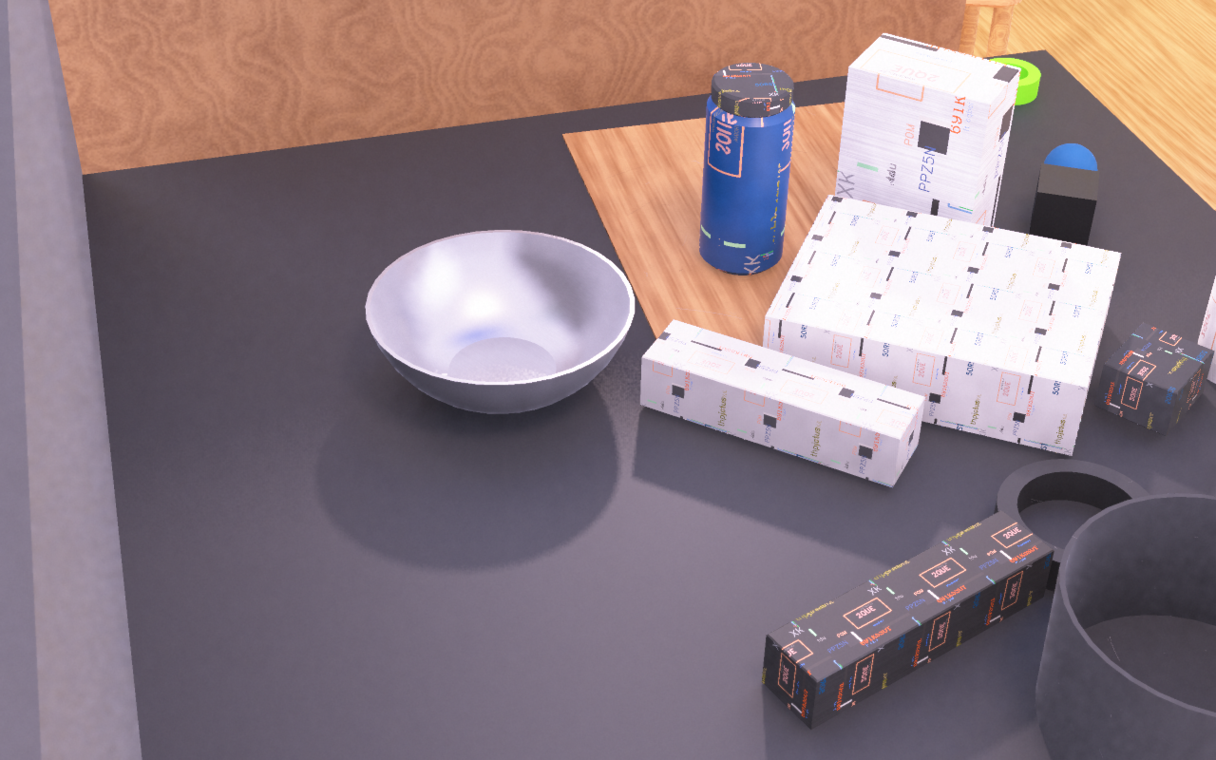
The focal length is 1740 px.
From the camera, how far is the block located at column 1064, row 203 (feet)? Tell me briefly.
Looks like 4.4 ft.
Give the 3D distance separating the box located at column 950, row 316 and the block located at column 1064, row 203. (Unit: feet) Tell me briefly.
Estimated: 0.7 ft.
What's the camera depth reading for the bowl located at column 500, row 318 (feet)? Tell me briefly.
That's 4.1 ft.
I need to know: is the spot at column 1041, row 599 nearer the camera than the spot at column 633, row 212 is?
Yes
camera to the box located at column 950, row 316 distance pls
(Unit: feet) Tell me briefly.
It's 3.9 ft away.
